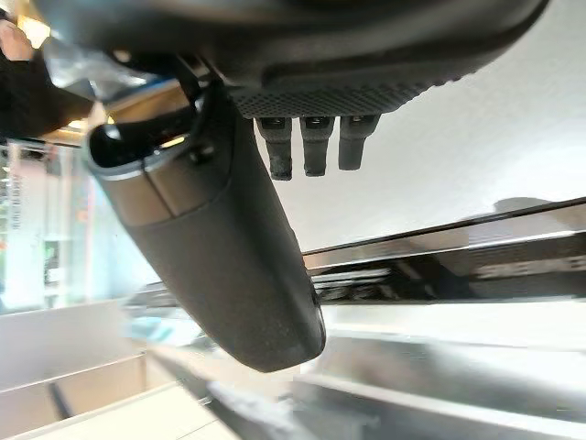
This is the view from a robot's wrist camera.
Prompt: Tell me how far into the scene the surface at (136, 16) sits, measured from the camera.
Response: Roughly 4.5 centimetres.

Prompt: Tell me how far into the scene the surface at (457, 307) sits, measured from the camera.
Response: Roughly 12.1 centimetres.

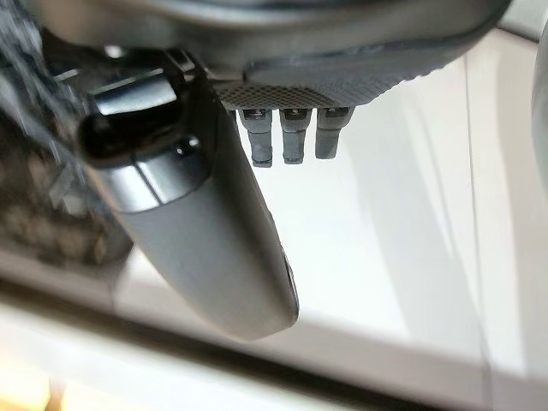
Prompt: Tell me how far into the scene the surface at (376, 85) sits, measured from the camera.
Response: Roughly 6.7 centimetres.

Prompt: Tell me how far into the scene the surface at (141, 222) sits, measured from the camera.
Response: Roughly 5.1 centimetres.

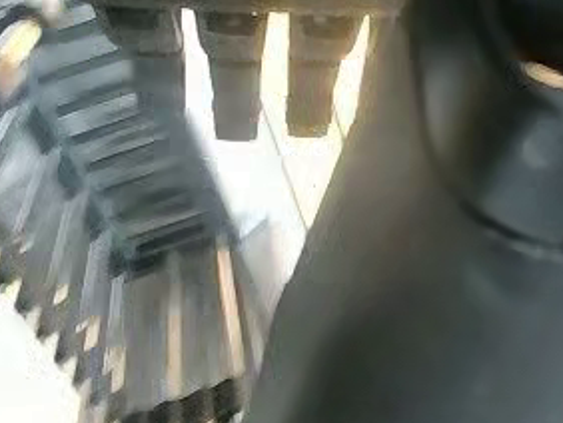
Prompt: Tell me how far into the scene the surface at (350, 346) sits, measured from the camera.
Response: Roughly 6.2 centimetres.

Prompt: Tell me how far into the scene the surface at (430, 134) sits, measured from the camera.
Response: Roughly 5.1 centimetres.

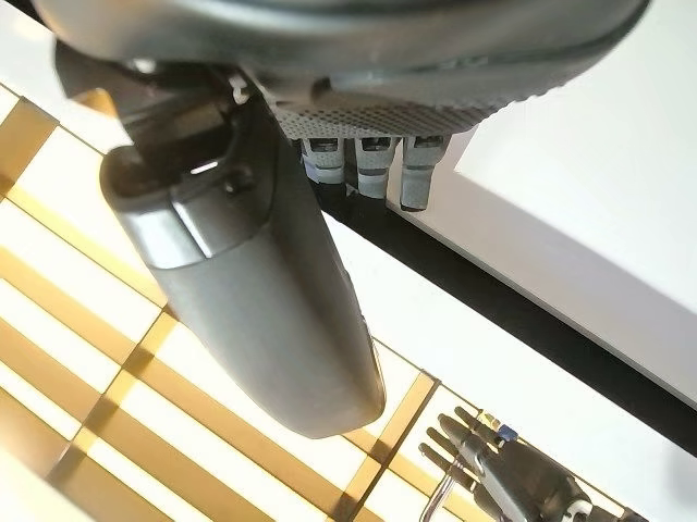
Prompt: Tell me how far into the scene the surface at (286, 223) sits, measured from the camera.
Response: Roughly 6.2 centimetres.

Prompt: Tell me how far into the scene the surface at (381, 112) sits, measured from the camera.
Response: Roughly 6.7 centimetres.

